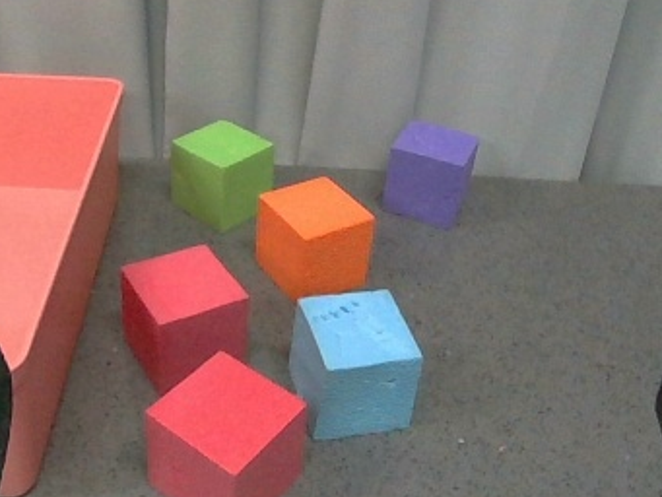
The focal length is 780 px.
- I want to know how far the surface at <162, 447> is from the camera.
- about 38.7 centimetres
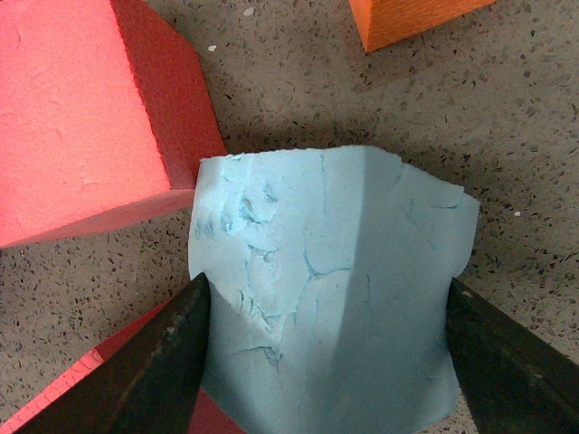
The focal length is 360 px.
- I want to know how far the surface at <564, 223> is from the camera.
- about 12.8 centimetres
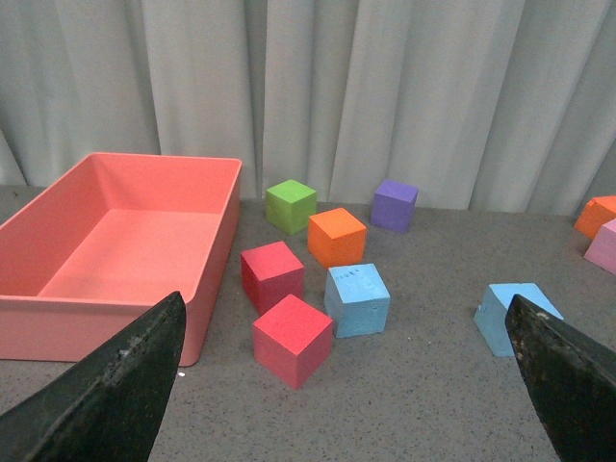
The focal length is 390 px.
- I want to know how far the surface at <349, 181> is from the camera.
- about 69.8 centimetres
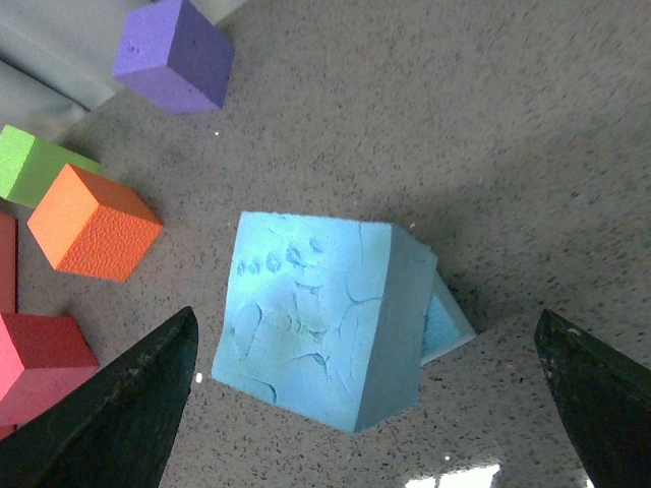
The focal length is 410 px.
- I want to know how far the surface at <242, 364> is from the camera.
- about 13.1 centimetres
